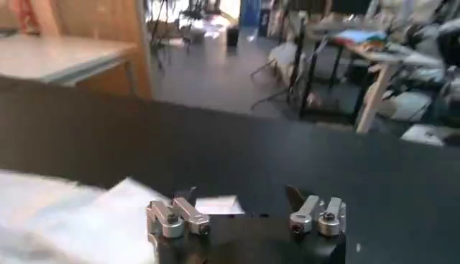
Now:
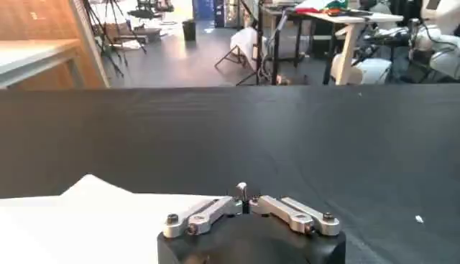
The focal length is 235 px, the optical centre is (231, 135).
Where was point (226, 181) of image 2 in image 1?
[231, 194]
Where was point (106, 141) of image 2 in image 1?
[153, 147]
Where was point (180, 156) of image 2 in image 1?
[203, 169]
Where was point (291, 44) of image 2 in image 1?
[329, 66]
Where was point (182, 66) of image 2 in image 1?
[220, 71]
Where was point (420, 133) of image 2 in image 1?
[391, 186]
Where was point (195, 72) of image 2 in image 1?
[231, 78]
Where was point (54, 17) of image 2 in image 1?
[120, 22]
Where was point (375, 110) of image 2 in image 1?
[364, 159]
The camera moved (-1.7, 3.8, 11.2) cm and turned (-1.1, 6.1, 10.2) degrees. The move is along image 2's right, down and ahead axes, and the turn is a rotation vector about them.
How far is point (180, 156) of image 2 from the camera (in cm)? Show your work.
In image 1: (203, 169)
Lens distortion: small
With the camera's turn undone = (203, 169) rotated by (1.1, -6.1, -10.2) degrees = (184, 172)
Parallax in y = 172 − 156 = 16 px
Pixels from centre = 172 − 135 = 37 px
Depth = (focal length × move down − pixels from centre × move ahead) / parallax = (235 × 3.8 − 37 × 11.2) / 16 = (893 − 414.4) / 16 = 478.6 / 16 = 29.9 cm
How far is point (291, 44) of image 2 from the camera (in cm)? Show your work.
In image 1: (329, 66)
Lens distortion: small
With the camera's turn undone = (329, 66) rotated by (1.1, -6.1, -10.2) degrees = (288, 50)
Parallax in y = 50 − 44 = 6 px, too small to triangulate
Depth ≈ 393.5 cm
